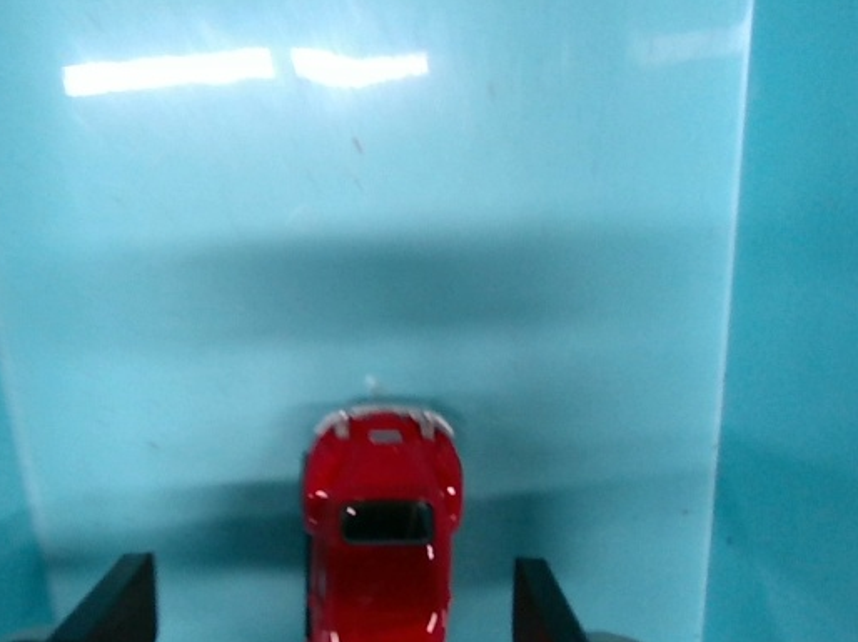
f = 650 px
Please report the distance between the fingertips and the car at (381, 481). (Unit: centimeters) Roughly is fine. 3 centimeters.
